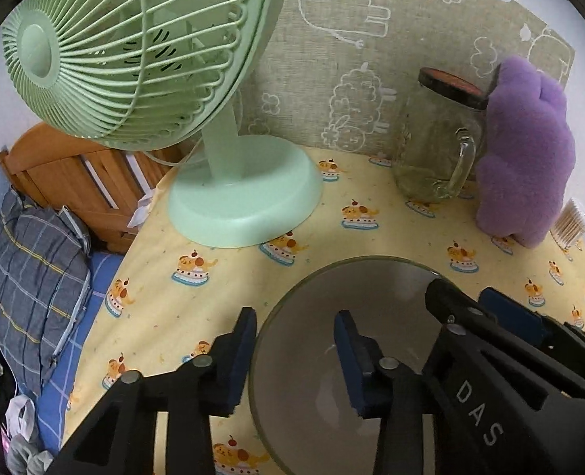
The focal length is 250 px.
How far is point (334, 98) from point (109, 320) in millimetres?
338

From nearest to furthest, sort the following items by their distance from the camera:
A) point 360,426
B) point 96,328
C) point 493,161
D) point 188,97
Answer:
point 188,97 < point 360,426 < point 96,328 < point 493,161

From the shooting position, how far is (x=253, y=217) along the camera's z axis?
0.726 feet

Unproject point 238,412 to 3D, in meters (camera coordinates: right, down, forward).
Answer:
(-0.037, 0.118, 0.135)

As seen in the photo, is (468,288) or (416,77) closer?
(468,288)

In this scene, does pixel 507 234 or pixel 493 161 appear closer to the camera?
pixel 493 161

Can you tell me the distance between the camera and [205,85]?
9.1cm

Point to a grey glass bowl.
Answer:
(312, 356)

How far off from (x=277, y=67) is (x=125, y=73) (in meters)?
0.229

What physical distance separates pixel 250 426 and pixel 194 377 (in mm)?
100

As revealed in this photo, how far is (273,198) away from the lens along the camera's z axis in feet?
0.760

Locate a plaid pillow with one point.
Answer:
(29, 267)

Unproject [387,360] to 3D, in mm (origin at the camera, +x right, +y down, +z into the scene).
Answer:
(34, 43, 75)

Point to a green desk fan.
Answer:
(130, 58)

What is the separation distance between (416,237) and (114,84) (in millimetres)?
257

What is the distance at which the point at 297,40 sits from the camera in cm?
21.4

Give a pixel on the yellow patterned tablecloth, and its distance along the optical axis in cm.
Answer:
(211, 292), 19.2 cm

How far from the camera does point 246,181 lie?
0.243 metres

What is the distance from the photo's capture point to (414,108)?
0.640 feet

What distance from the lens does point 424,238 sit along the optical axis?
0.221 metres

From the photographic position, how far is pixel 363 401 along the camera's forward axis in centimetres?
6.3
